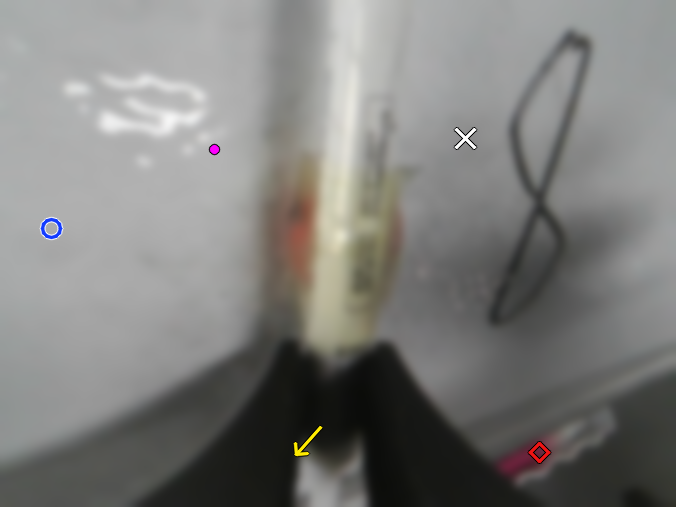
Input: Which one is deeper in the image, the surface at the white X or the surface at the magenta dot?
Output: The surface at the white X.
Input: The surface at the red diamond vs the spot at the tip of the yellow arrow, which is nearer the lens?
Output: The spot at the tip of the yellow arrow.
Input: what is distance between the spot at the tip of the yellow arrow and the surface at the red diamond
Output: 41.9 centimetres.
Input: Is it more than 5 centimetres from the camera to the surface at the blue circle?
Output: Yes.
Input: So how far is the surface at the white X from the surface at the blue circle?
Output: 11.0 centimetres.
